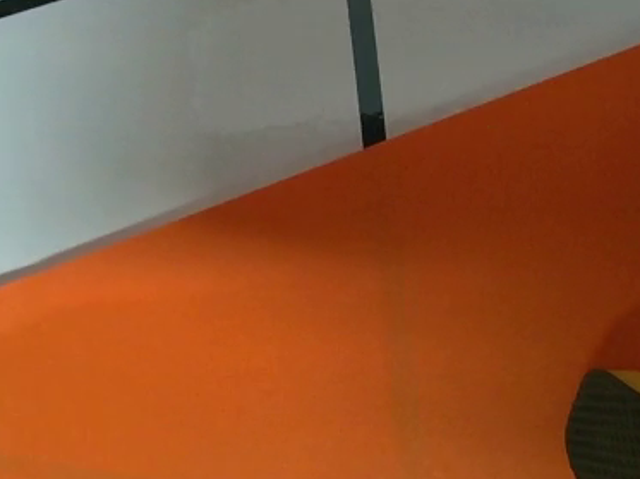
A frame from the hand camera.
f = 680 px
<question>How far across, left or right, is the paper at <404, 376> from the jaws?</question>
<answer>1.9 centimeters right.</answer>
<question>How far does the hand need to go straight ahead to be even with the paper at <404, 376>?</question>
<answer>1.2 centimeters.</answer>
